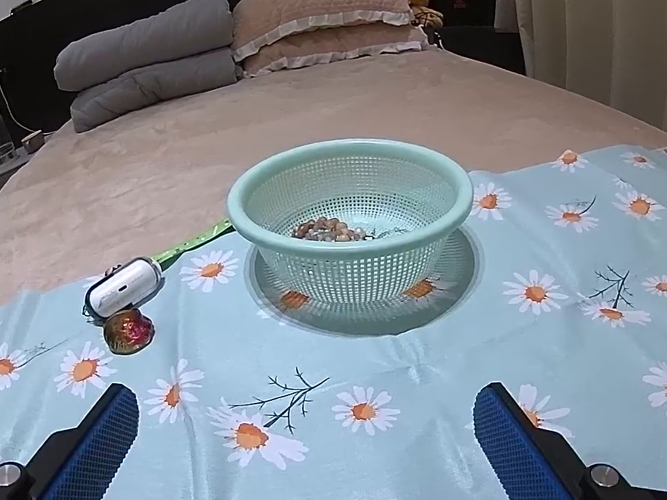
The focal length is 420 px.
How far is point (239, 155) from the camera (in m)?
0.66
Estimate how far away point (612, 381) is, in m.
0.23
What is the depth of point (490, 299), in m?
0.32
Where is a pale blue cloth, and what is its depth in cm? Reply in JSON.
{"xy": [305, 479], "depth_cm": 22.5}
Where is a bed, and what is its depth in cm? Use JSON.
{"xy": [197, 153], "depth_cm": 71.3}
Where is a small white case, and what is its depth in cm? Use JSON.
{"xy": [123, 288], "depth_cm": 38.0}
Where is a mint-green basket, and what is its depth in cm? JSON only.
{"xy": [350, 228], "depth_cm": 43.3}
